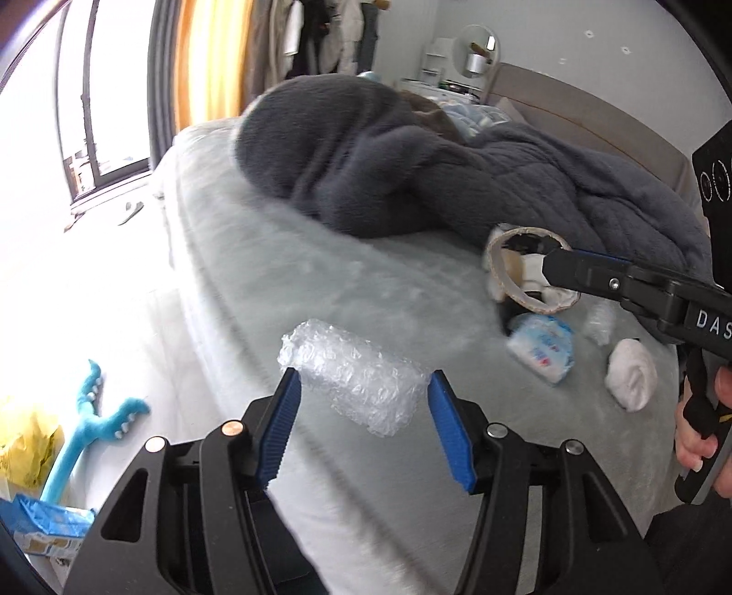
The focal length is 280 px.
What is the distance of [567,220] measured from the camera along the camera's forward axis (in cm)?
30.6

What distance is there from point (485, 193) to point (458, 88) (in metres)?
2.19

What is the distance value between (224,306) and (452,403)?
0.19m

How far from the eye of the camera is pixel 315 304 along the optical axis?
20.9 cm

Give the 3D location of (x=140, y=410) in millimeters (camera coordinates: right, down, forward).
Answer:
(-536, 258, 477)

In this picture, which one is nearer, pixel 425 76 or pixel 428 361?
pixel 428 361

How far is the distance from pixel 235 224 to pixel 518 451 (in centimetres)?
31.9

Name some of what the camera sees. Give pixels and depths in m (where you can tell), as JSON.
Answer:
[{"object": "pale bed", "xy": [320, 284], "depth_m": 0.225}, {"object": "blue box", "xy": [46, 527]}, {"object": "blue plush toy", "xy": [87, 421]}, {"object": "blue-and-white tissue pack", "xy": [542, 346], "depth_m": 0.180}, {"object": "dark fleece blanket", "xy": [412, 160], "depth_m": 0.235}, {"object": "white rolled sock", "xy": [632, 375]}]

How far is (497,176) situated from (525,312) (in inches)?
9.05

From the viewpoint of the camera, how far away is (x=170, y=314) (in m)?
0.71

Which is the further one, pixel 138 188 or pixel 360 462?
pixel 138 188

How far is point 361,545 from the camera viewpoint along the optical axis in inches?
4.16

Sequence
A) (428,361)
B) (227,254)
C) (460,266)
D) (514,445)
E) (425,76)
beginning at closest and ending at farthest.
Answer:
1. (514,445)
2. (428,361)
3. (227,254)
4. (460,266)
5. (425,76)

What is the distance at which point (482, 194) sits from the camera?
266 millimetres

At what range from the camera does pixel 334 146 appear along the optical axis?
0.26 metres

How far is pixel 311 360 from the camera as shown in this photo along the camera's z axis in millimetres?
117

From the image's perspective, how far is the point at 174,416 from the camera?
50.5 centimetres

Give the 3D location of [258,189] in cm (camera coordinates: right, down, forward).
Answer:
(-14.0, -15.0, 33.1)
